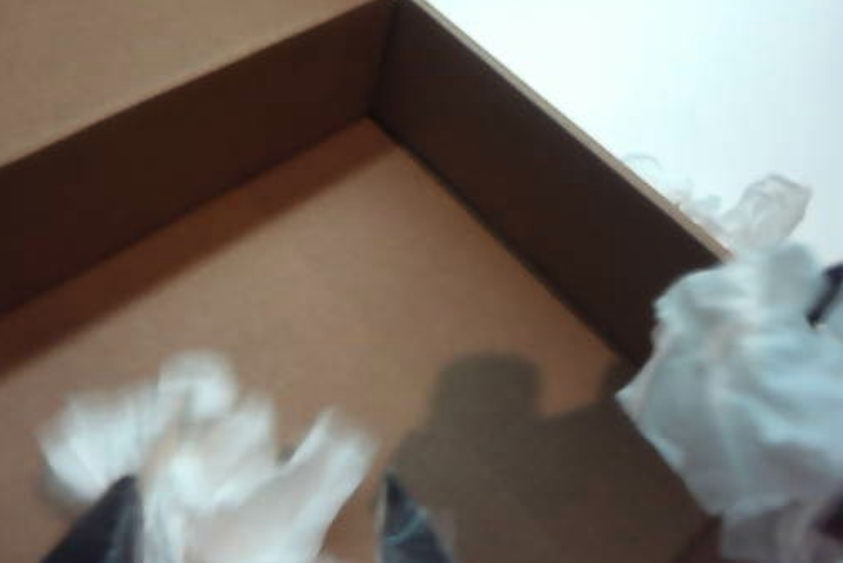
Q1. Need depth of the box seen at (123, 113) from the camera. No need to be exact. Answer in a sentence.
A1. Seen from the camera, the box seen at (123, 113) lies at a depth of 0.22 m.

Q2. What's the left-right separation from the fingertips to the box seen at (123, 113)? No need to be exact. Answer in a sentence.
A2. The left/right gap between the gripper fingers and the box seen at (123, 113) measures 0.05 m to the left.

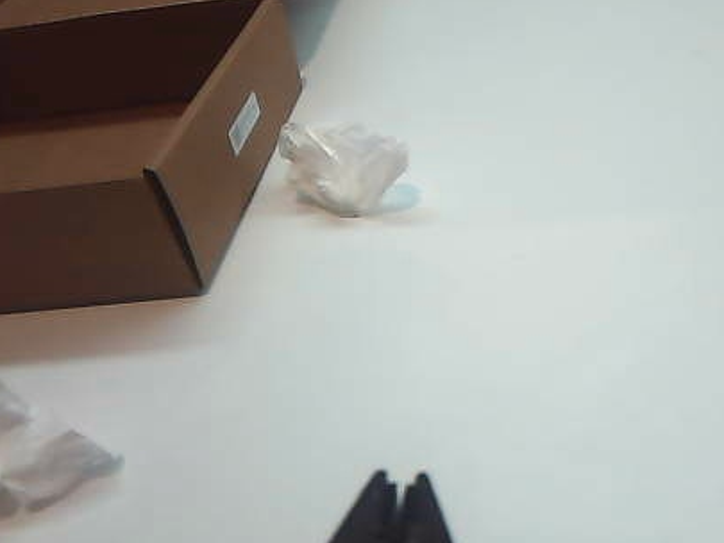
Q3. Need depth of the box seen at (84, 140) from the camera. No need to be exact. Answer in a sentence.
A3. Seen from the camera, the box seen at (84, 140) lies at a depth of 0.47 m.

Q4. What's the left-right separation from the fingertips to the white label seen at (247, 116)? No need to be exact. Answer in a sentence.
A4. The left/right gap between the gripper fingers and the white label seen at (247, 116) measures 0.11 m to the left.

